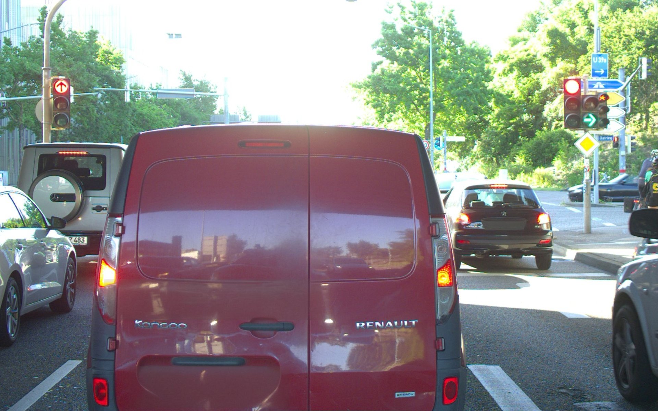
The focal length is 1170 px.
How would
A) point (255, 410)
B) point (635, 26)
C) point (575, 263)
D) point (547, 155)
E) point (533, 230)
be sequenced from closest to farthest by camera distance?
point (255, 410) < point (533, 230) < point (575, 263) < point (635, 26) < point (547, 155)

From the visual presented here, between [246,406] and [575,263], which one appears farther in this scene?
[575,263]

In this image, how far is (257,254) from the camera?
16.6 ft

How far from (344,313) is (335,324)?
7 centimetres

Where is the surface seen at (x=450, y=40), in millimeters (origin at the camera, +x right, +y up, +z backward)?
(7893, 10142, -74672)

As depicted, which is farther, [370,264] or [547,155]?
[547,155]

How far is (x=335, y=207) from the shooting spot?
5.15m

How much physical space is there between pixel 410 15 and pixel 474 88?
8.10 meters

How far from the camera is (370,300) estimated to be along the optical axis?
200 inches

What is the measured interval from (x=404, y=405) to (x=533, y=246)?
13.0 meters

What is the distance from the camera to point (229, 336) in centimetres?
506

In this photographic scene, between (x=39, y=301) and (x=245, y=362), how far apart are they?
6.51m

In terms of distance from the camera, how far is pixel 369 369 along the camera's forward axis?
5.09 m

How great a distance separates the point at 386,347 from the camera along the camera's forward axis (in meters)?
5.10

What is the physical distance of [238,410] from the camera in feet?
16.5

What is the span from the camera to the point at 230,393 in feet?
16.7

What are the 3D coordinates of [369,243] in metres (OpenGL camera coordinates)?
(0.19, -0.18, -5.11)

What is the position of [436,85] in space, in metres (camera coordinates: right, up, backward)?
(6.83, 7.18, -73.15)

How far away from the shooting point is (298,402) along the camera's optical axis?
5050 millimetres

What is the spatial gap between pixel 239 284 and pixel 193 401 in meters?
0.54

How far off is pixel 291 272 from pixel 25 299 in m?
5.88

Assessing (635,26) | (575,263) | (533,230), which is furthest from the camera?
(635,26)

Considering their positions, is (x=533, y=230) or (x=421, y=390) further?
(x=533, y=230)
